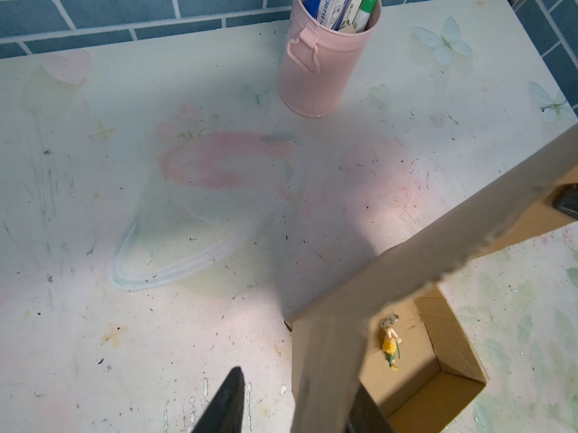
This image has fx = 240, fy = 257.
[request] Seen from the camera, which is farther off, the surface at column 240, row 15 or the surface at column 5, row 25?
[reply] surface at column 240, row 15
